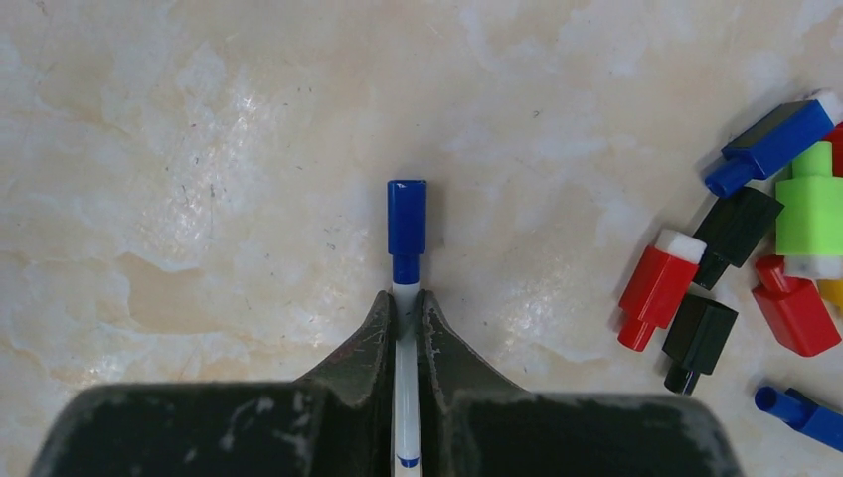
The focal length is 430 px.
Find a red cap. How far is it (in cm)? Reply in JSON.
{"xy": [791, 305], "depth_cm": 13.5}
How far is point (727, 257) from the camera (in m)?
0.133
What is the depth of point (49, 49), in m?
0.138
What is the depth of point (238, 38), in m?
0.135
